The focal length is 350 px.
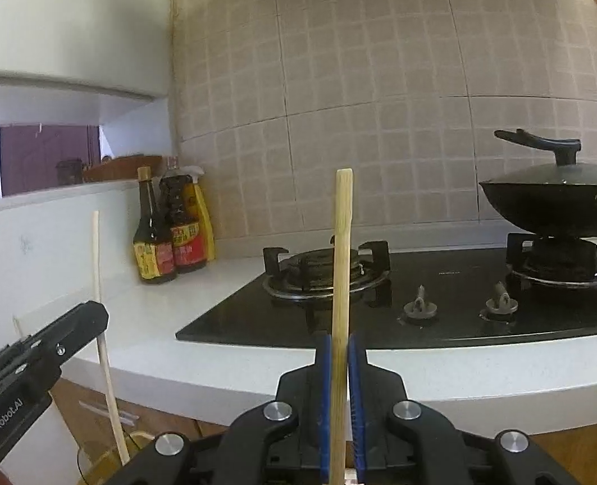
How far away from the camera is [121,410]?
0.410m

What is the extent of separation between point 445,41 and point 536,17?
0.273 meters

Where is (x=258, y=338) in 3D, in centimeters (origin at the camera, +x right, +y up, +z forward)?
(-5.1, -11.6, 40.7)

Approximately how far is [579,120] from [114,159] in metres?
1.185

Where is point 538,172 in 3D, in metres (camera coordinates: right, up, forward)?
(0.370, 0.117, 0.437)

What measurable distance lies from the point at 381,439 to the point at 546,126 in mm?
872

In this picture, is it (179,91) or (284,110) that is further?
(179,91)

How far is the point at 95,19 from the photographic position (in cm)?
61.7

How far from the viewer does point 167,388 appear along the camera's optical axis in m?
0.337

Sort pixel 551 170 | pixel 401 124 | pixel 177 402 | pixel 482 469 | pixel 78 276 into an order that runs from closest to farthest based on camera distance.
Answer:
pixel 482 469, pixel 177 402, pixel 551 170, pixel 78 276, pixel 401 124

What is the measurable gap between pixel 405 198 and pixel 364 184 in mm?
106

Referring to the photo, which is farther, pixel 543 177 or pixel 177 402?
pixel 543 177

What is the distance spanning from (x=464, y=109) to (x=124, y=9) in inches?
36.68

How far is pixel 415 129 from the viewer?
2.482 ft

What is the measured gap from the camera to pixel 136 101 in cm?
89.0

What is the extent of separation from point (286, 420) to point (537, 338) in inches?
13.21

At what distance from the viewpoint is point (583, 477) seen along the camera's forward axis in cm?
21.7

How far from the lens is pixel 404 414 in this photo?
0.072m

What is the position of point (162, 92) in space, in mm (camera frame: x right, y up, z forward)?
(-413, 442, 902)

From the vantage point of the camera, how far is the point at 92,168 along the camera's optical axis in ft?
2.678

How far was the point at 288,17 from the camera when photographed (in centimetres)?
79.5

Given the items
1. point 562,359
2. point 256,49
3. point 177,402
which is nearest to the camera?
point 562,359

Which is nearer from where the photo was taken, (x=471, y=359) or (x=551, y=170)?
(x=471, y=359)
